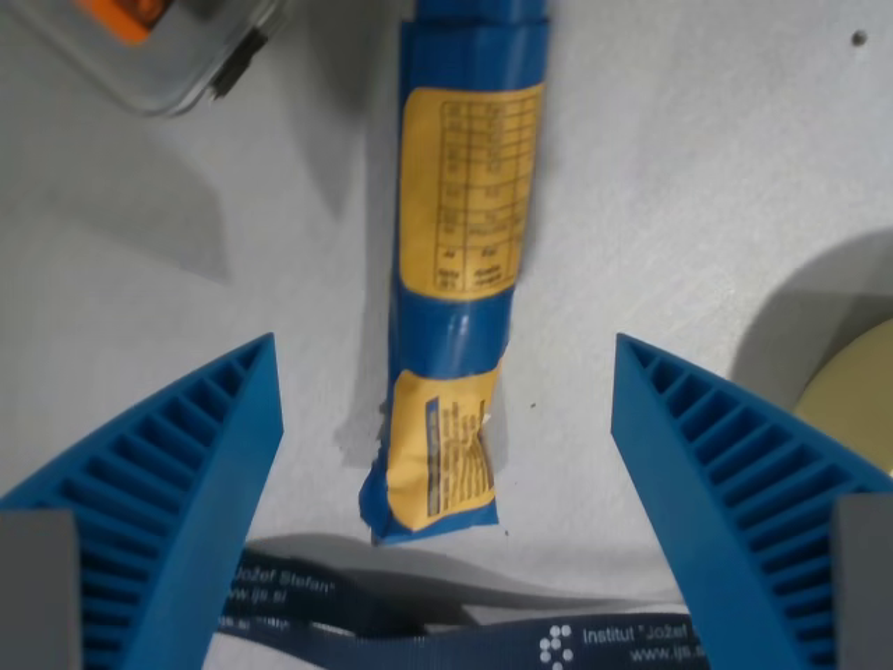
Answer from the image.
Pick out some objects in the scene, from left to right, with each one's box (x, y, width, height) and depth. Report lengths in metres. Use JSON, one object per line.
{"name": "clear plastic box", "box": [11, 0, 275, 116], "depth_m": 0.192}
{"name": "dark blue lanyard", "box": [219, 551, 490, 119], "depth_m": 0.266}
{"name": "blue plastic tube package", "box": [360, 0, 188, 542], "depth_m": 0.182}
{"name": "yellow round object", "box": [795, 320, 98, 155], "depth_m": 0.237}

